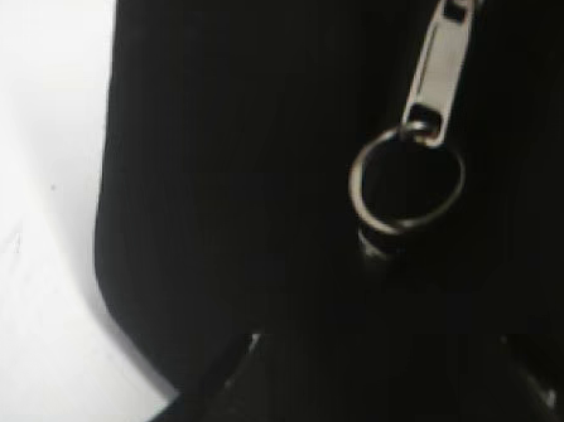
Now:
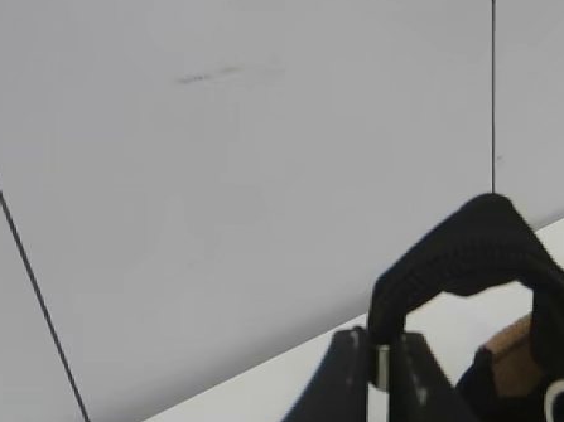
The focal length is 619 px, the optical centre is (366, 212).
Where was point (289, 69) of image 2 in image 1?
out of view
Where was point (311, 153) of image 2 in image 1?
out of view
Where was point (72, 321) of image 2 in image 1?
out of view
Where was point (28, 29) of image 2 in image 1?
out of view
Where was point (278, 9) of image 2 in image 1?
out of view
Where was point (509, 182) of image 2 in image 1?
out of view
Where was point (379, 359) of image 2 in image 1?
on the gripper
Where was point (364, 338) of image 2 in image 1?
on the gripper
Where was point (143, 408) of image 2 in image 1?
out of view
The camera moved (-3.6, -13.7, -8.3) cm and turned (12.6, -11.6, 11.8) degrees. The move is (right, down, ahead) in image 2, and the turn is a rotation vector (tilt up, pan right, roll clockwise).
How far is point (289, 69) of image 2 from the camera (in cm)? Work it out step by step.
Same point in image 1: out of view, so can't triangulate
Depth: about 42.2 cm
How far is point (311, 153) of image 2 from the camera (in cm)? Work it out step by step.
Same point in image 1: out of view, so can't triangulate
Depth: about 45.4 cm
